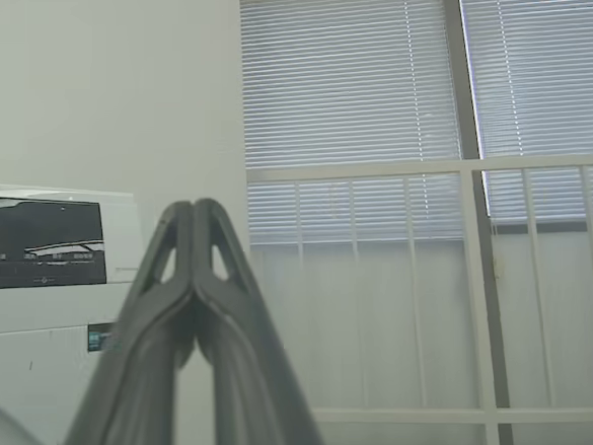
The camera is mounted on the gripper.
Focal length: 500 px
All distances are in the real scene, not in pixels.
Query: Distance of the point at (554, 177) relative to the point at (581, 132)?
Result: around 17.0 centimeters
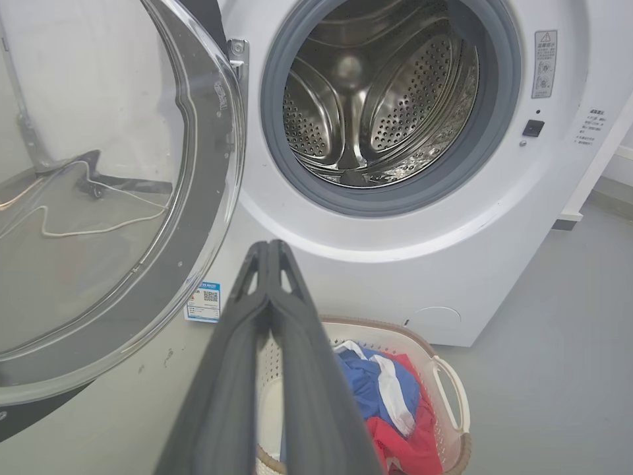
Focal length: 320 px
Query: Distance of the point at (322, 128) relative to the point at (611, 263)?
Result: around 108.4 centimeters
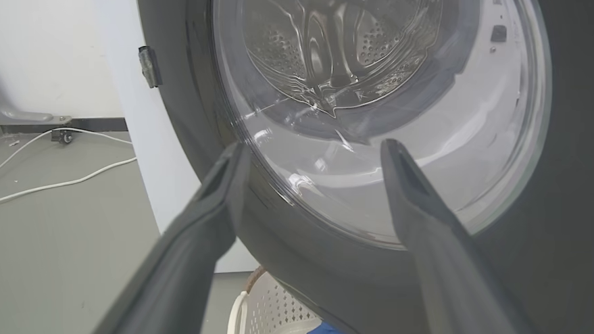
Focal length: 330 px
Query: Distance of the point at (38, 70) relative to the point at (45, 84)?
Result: around 4.5 centimeters
